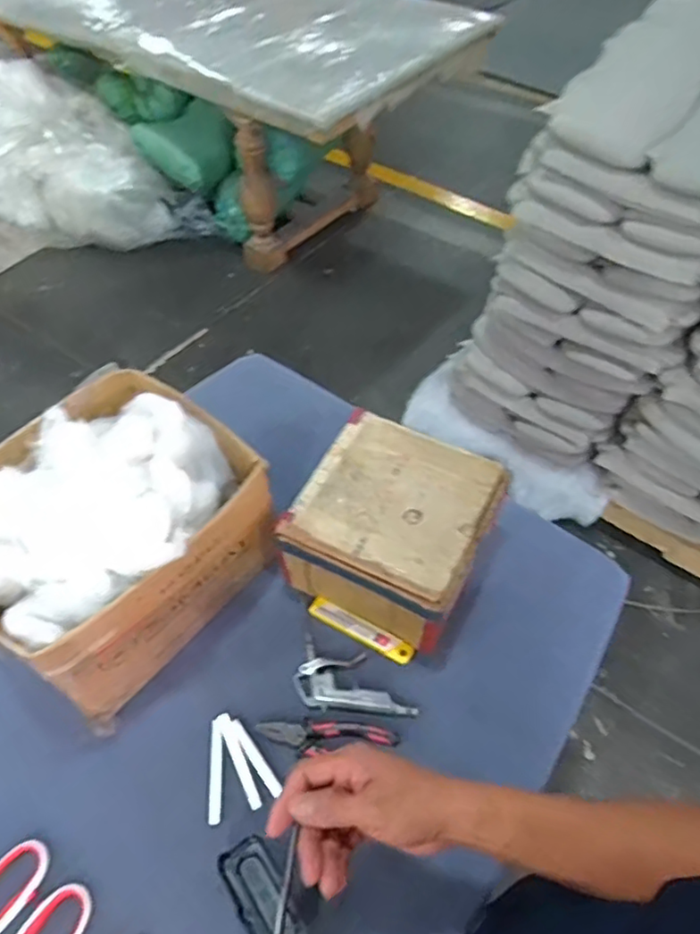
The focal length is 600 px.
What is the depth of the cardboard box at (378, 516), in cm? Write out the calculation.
Endpoints: (428, 437), (344, 611)
Real size ≈ 24.4 cm
Size in the image = √((428 − 344)² + (611 − 437)²) = 193 px
Depth = focal length × real size ÷ size in the image = 600 × 24.4 ÷ 193 = 75.9 cm
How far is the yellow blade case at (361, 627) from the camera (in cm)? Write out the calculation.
Endpoints: (310, 604), (412, 659)
Real size ≈ 14.3 cm
Size in the image = √((412 − 310)² + (659 − 604)²) = 116 px
Depth = focal length × real size ÷ size in the image = 600 × 14.3 ÷ 116 = 74.0 cm
